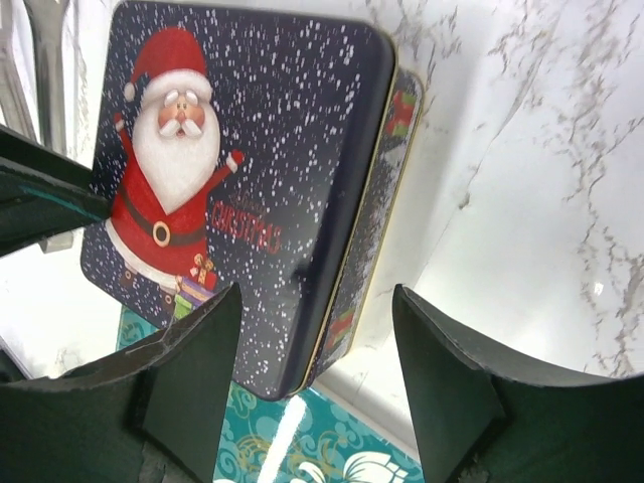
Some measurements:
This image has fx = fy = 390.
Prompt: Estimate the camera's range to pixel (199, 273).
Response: around 19.3 cm

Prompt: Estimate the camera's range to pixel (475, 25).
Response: around 17.5 cm

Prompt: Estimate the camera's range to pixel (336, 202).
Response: around 15.5 cm

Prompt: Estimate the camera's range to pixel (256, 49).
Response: around 16.3 cm

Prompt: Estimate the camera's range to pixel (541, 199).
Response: around 17.2 cm

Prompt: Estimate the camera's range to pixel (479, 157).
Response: around 18.3 cm

